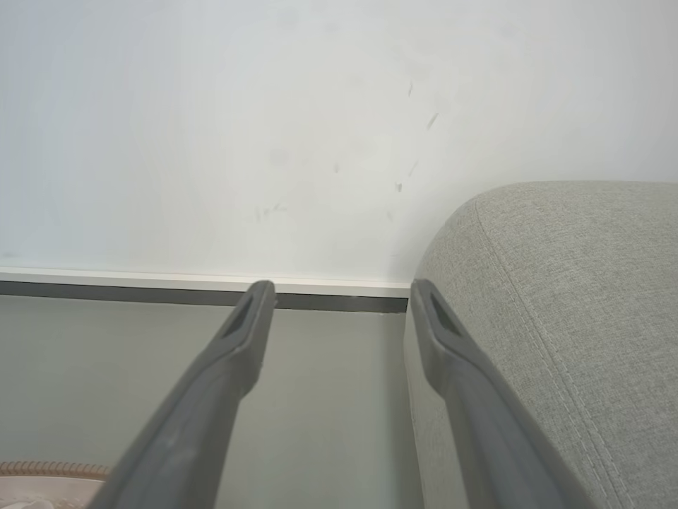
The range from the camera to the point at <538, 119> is 16 inches.
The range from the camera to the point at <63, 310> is 24 inches.
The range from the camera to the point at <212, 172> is 19 inches.
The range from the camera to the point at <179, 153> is 19 inches.
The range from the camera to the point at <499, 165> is 18 inches.
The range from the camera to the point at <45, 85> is 17 inches.
